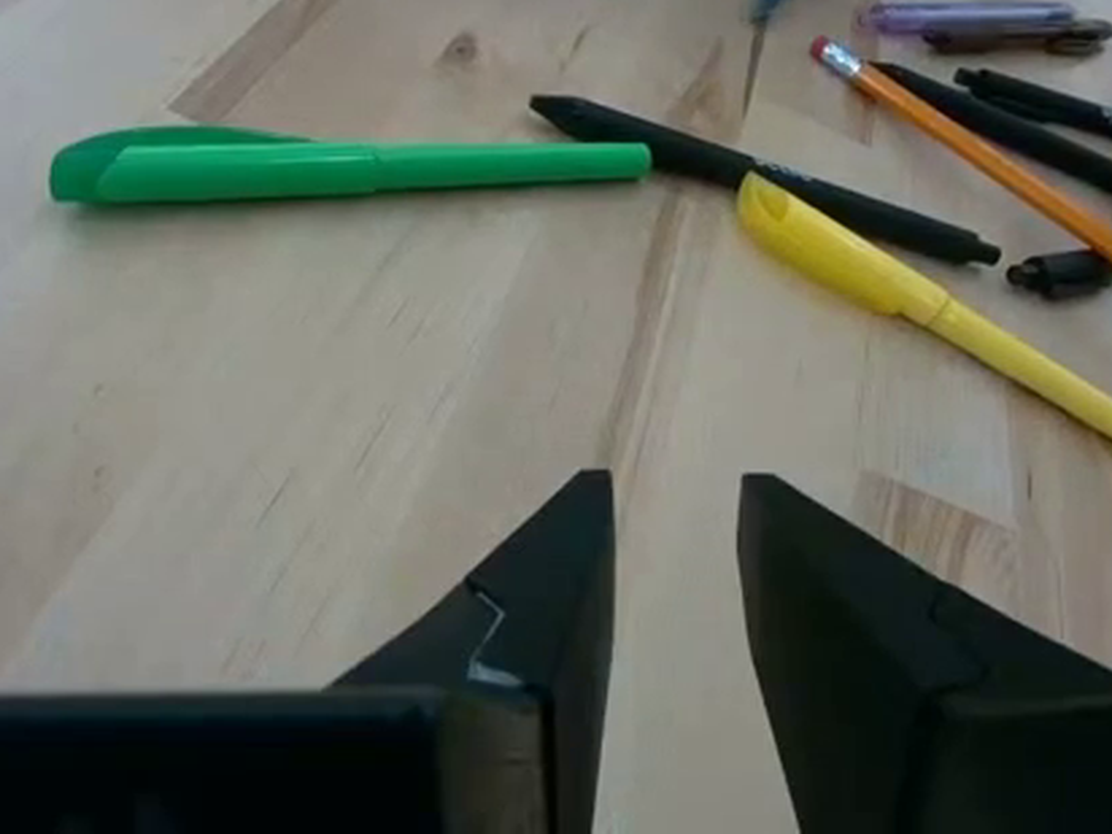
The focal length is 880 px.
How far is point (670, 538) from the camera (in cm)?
17.5
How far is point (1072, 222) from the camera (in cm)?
27.4
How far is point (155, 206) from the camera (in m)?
0.182
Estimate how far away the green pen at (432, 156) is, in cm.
20.3
